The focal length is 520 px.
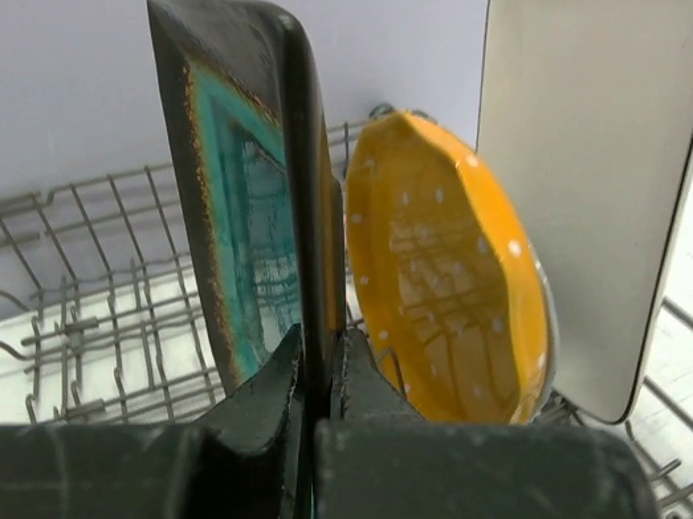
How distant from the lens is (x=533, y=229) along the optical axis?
326 mm

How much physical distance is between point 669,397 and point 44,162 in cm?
47.6

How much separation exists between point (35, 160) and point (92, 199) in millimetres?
49

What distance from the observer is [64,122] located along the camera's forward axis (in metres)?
0.388

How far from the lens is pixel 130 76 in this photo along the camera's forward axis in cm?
39.1

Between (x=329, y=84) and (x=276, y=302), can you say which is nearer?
(x=276, y=302)

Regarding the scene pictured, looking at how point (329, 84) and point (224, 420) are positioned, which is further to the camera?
point (329, 84)

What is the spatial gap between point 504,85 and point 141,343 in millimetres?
319

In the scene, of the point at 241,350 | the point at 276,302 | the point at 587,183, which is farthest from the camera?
the point at 587,183

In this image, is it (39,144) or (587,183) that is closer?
(587,183)

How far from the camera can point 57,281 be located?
0.445 metres

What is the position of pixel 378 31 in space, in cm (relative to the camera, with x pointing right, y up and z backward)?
(2.8, 19.8, -45.7)

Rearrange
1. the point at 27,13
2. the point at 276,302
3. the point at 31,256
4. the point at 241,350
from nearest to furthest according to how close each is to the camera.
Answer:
the point at 276,302
the point at 241,350
the point at 27,13
the point at 31,256

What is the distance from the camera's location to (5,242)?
41.1 centimetres

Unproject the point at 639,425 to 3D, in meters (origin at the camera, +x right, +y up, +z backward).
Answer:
(0.185, -0.105, -0.321)

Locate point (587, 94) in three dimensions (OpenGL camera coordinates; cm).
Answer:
(12.6, 8.6, -27.3)

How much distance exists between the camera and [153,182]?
17.05 inches

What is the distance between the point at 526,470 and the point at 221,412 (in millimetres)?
63

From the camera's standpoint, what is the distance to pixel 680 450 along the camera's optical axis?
0.306 meters

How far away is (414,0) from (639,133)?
0.278m

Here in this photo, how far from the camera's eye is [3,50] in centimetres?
34.7

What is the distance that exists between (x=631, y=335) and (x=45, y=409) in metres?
0.372

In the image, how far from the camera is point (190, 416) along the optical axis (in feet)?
1.126
